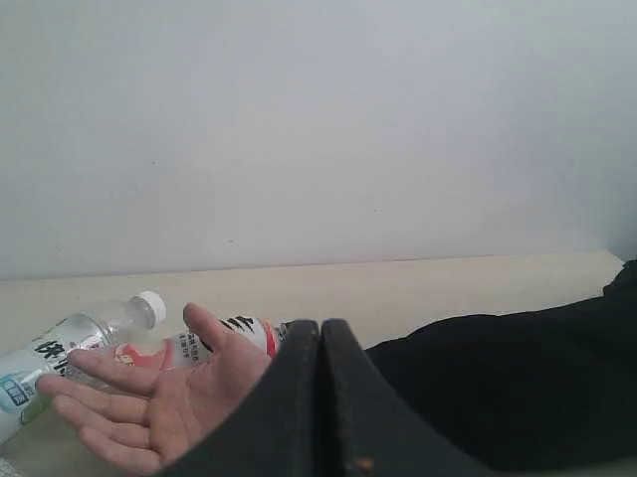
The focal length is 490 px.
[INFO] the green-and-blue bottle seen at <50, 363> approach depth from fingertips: 257 mm
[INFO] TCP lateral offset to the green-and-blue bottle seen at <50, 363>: left by 225 mm
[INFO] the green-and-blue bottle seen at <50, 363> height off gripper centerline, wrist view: down by 190 mm
